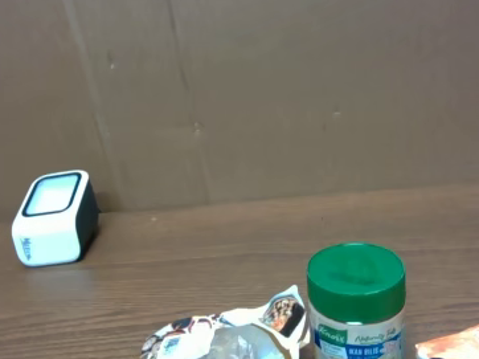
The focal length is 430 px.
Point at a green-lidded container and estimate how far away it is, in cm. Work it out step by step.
Location: (355, 269)
Endpoints: (310, 313), (402, 313)
Apparent span = 402 − 310 = 92 px
Actual span ≈ 6.0 cm
Depth = focal length × actual span ÷ apparent span = 430 × 6.0 ÷ 92 = 28.0 cm
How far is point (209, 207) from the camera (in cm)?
64.2
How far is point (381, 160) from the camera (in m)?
0.577
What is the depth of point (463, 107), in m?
0.528
